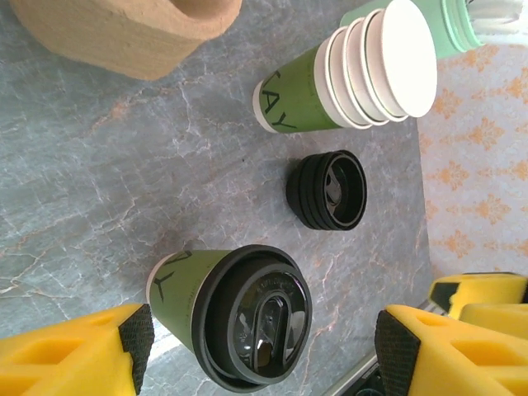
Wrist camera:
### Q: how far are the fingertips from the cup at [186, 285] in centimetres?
approximately 12.3 cm

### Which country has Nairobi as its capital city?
Nairobi is the capital city of Kenya.

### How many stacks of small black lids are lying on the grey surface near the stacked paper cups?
One stack.

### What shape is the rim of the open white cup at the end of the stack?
The rim of the open white cup is round.

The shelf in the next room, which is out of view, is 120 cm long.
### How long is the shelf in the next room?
120 cm.

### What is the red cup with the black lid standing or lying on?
The cup is green, and it's on a grey marbled surface.

